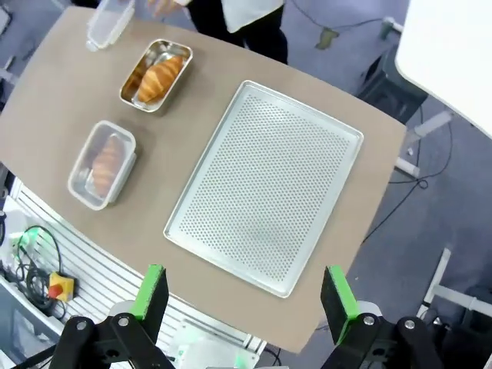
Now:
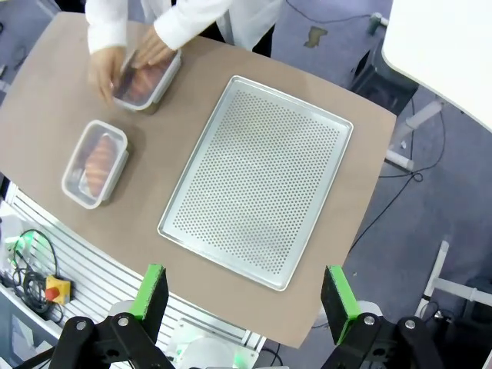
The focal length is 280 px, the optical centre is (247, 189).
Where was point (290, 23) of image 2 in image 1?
[301, 24]
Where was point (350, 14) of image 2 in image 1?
[361, 17]
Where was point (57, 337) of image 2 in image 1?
[58, 334]
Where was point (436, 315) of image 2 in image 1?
[435, 322]
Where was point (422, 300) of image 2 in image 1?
[422, 307]
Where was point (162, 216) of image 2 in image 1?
[168, 219]
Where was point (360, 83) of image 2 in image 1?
[369, 88]
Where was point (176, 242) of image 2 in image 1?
[181, 246]
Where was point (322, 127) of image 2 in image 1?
[332, 136]
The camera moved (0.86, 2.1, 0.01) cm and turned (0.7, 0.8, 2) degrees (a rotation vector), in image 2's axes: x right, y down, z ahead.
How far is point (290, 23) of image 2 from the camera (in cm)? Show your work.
In image 1: (301, 24)
Lens distortion: too large to triangulate
Estimated depth ≈ 164.8 cm
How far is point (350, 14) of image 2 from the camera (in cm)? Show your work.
In image 1: (361, 17)
Lens distortion: too large to triangulate
Estimated depth ≈ 163.8 cm
